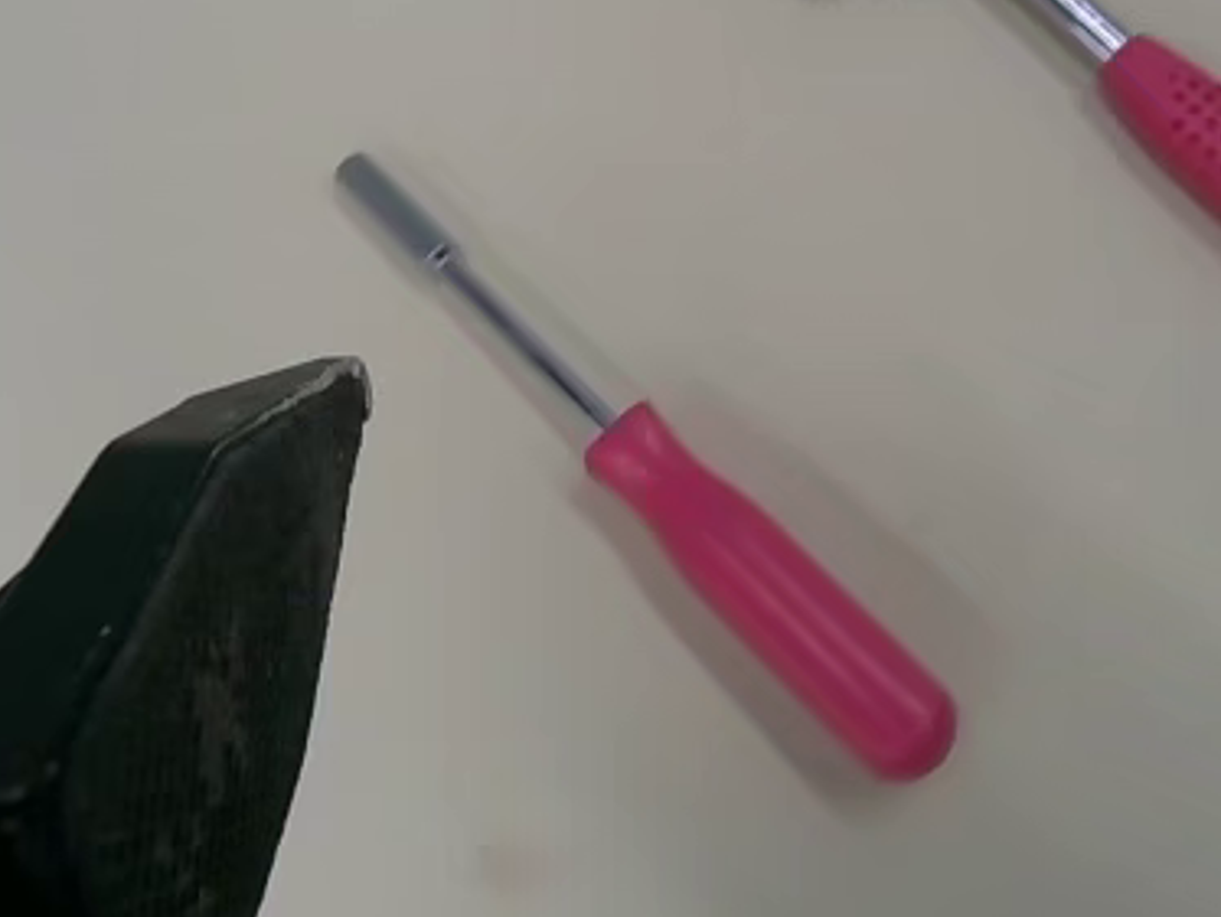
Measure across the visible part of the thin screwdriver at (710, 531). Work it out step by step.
Actual size ≈ 17.4 cm
Endpoints: (343, 165), (939, 760)
Size in pixels = √((939 - 343)² + (760 - 165)²) = 842 px
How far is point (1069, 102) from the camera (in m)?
0.29
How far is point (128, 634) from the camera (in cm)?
6.2
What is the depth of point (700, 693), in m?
0.25
